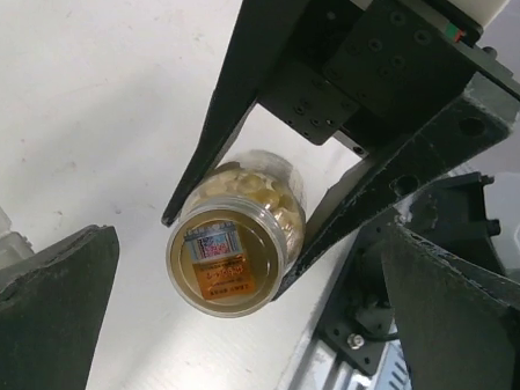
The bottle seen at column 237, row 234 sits 4 millimeters from the gripper's fingertips.
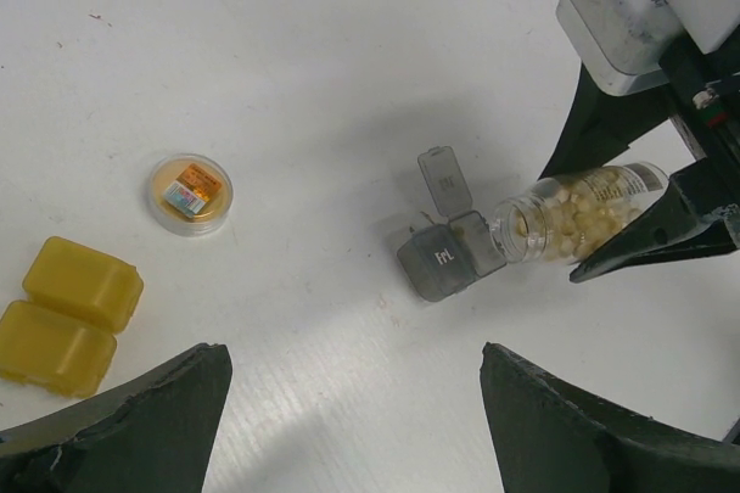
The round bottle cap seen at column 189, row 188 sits 131 millimeters from the gripper's fingertips.
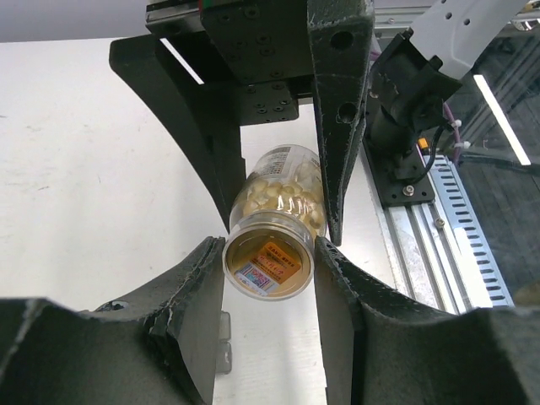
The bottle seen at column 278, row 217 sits 15 millimeters from the gripper's fingertips.
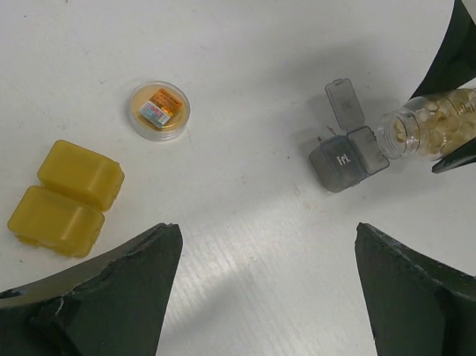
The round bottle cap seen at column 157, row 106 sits 127 millimeters from the gripper's fingertips.
